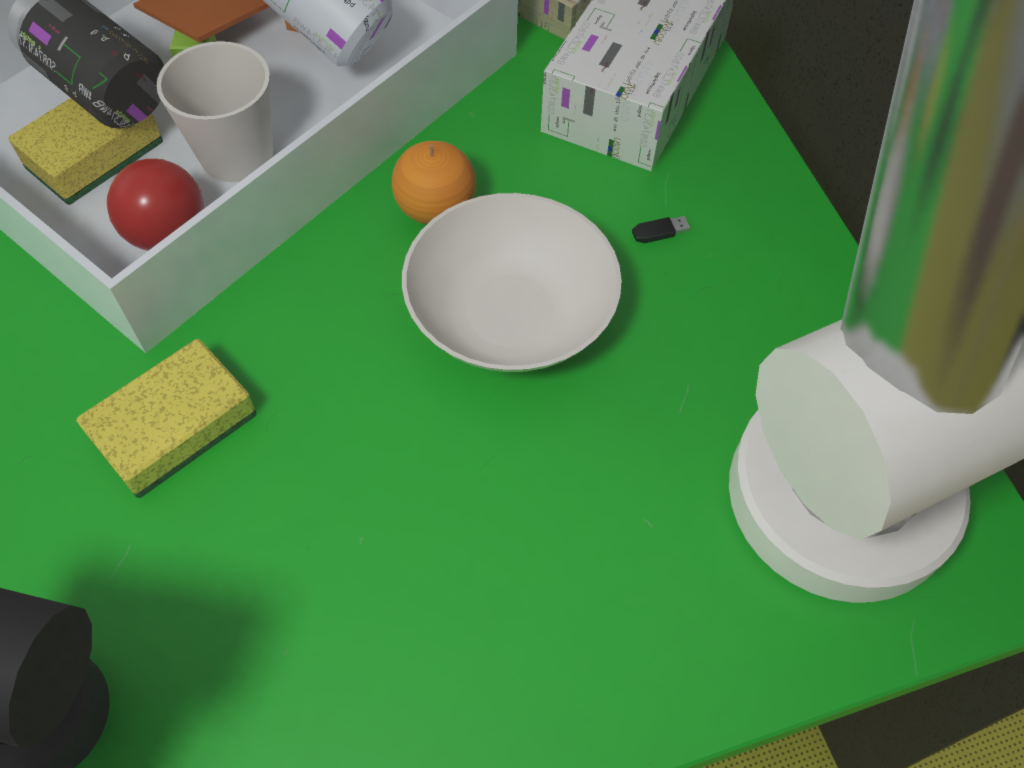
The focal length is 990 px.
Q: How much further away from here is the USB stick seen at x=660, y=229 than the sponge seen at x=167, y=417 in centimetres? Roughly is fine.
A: 11 cm
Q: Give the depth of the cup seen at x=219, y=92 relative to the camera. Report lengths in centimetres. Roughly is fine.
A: 76 cm
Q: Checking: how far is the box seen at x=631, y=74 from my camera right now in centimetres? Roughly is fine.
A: 75 cm
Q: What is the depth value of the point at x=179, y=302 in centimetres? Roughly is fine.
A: 69 cm
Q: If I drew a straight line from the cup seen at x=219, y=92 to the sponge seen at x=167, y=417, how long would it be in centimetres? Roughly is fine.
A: 28 cm
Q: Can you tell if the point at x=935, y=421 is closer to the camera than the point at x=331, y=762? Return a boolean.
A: true
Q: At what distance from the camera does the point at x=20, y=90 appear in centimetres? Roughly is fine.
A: 81 cm
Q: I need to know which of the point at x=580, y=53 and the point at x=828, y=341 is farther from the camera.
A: the point at x=580, y=53
